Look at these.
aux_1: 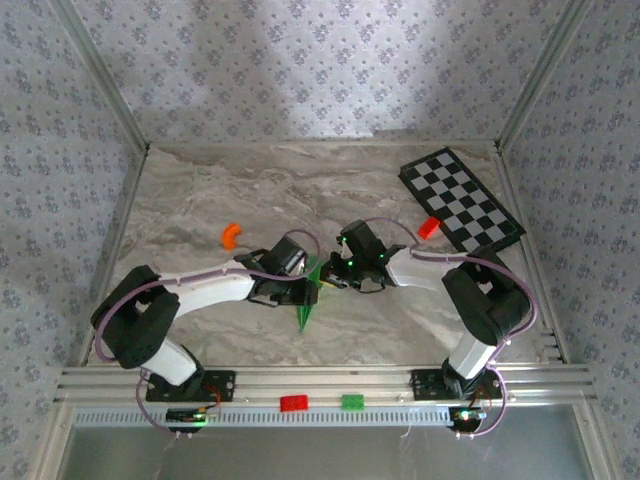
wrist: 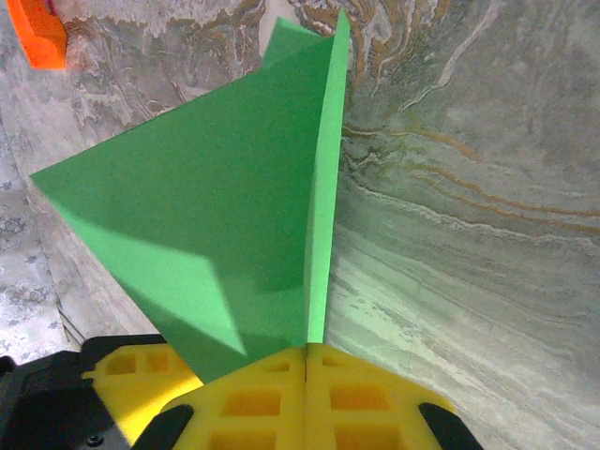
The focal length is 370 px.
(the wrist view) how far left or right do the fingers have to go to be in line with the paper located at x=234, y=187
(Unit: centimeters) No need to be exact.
left by 2 centimeters

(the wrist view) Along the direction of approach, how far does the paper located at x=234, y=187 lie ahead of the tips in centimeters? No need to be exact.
approximately 3 centimeters

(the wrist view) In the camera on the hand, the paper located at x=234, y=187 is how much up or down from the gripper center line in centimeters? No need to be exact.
up by 4 centimeters

